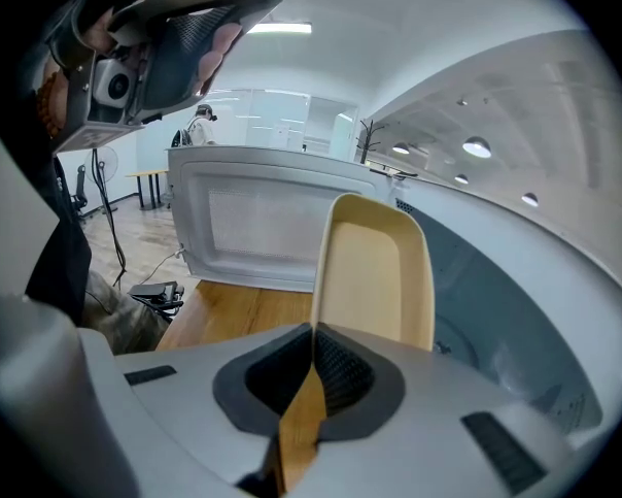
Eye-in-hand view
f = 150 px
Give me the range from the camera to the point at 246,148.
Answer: 18.8 centimetres.
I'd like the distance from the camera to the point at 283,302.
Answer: 30.8 centimetres.
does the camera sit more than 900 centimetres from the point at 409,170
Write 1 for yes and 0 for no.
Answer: 0
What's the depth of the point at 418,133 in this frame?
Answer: 339.1 centimetres.
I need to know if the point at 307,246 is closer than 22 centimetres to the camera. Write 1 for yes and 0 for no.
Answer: 0
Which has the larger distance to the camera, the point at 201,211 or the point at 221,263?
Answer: The point at 221,263.
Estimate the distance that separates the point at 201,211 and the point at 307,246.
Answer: 19.8 centimetres.
